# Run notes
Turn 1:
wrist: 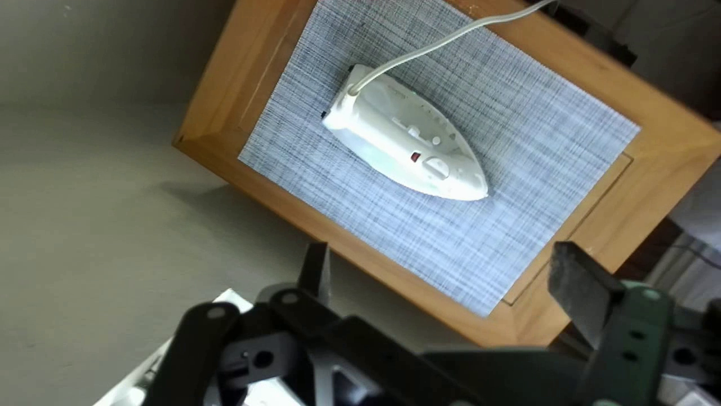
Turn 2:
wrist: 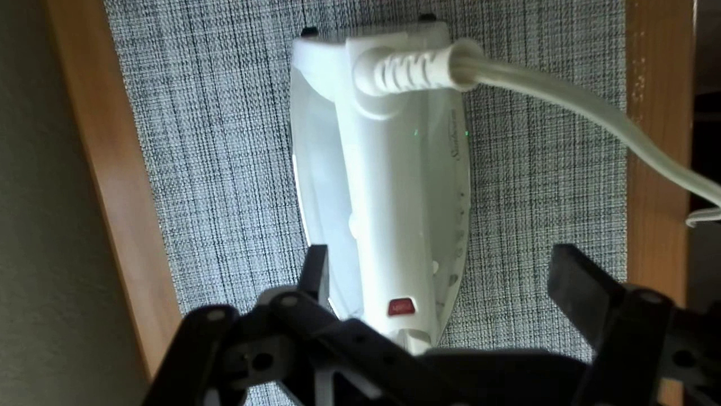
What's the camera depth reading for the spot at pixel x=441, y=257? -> Looks like 246 millimetres.
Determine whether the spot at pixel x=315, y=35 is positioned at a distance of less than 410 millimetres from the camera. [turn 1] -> no
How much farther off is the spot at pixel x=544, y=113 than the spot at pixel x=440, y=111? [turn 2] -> My estimate is 46 millimetres.
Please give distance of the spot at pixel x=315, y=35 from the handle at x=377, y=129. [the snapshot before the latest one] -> It comes to 208 millimetres.
